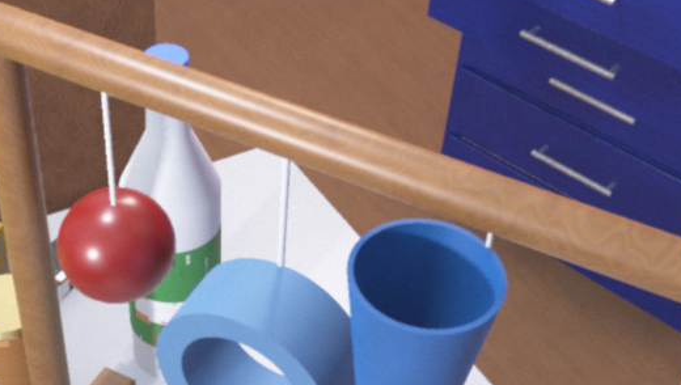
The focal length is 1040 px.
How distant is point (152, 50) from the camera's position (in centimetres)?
71.8

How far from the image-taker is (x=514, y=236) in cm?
47.6

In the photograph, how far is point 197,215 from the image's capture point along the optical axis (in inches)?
30.27

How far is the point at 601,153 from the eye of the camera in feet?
5.950

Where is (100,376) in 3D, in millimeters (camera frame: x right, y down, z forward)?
(-198, 152, 864)

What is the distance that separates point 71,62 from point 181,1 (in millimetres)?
2151

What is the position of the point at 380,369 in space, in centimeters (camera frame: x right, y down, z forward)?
(1.9, 8.3, 49.1)

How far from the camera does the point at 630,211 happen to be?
1831 mm

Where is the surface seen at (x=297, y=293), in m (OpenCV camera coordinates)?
(-0.023, 0.055, 0.565)

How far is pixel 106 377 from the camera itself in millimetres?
864

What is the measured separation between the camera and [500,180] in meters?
0.480

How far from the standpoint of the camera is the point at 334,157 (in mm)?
497

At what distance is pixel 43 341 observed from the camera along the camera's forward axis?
716 mm
